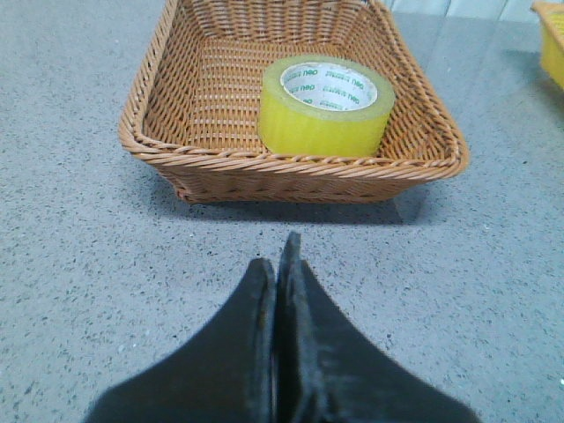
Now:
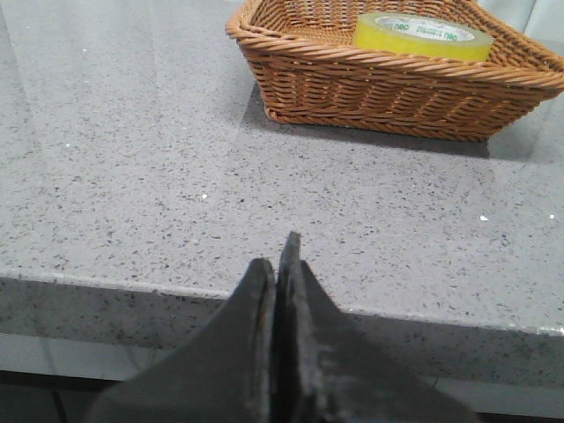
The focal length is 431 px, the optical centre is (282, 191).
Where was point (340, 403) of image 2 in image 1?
on the gripper
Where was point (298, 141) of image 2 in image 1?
[207, 229]
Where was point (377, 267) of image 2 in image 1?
hidden
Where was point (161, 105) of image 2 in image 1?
[63, 192]
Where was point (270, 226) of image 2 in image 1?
hidden
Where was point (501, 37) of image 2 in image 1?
[406, 79]
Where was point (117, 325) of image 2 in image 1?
out of view
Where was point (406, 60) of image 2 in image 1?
[301, 166]
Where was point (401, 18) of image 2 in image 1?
[309, 66]
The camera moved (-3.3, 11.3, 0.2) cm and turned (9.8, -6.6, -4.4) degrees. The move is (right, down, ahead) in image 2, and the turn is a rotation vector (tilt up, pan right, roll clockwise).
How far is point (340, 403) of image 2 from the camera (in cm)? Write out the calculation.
Match in image 1: it moves with the camera, so can't triangulate
Estimated depth ≈ 5.3 cm
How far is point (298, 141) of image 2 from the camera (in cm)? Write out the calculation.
Match in image 1: (207, 229)
Lens distortion: small
Corrected for the turn = (207, 229) rotated by (-9.8, 6.6, 4.4) degrees = (250, 300)
Shift in y = 300 - 141 = 159 px
Pixels from centre = 300 - 191 = 109 px
Depth = (focal length * move down - pixels from centre * move ahead) / shift = (431 * 11.3 - 109 * 0.2) / 159 = (4870.3 - 21.8) / 159 = 4848.5 / 159 = 30.5 cm
